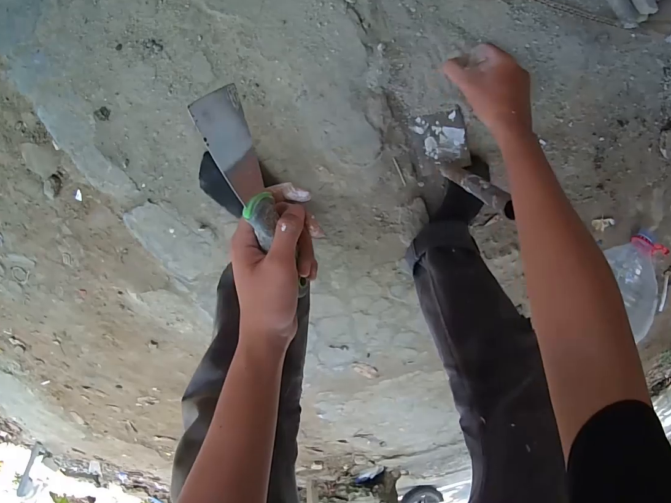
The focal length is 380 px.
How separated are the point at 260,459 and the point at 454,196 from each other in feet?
1.922

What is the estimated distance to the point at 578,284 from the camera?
240 millimetres

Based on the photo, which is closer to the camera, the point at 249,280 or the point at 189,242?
the point at 249,280

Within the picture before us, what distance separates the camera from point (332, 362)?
0.972 metres

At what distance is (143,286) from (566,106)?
0.950 m

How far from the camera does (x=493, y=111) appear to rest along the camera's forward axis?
342mm

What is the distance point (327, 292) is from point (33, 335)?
0.925 meters

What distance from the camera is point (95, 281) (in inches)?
30.08

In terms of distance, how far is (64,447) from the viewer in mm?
1389

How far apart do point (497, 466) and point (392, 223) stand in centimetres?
47.8

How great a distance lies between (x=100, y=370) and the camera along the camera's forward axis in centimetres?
100.8

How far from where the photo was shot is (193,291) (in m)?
0.780

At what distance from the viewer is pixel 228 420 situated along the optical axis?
0.273 metres

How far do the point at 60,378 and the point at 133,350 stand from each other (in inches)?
18.03

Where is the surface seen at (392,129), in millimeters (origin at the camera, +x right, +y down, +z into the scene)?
(95, -208, 610)

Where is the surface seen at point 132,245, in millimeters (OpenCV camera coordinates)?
(-424, -23, 709)

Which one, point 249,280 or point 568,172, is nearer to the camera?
point 249,280

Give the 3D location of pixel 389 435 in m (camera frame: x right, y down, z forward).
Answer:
(0.217, 0.732, 1.367)

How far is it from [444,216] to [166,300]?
0.630 metres

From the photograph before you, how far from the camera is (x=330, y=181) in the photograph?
25.43 inches
